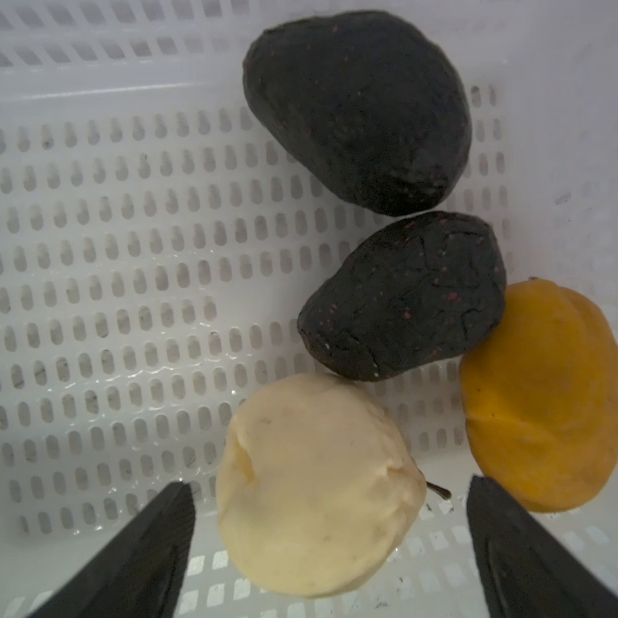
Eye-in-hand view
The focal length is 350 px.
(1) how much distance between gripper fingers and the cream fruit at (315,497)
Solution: I'd put it at 0.5 inches.
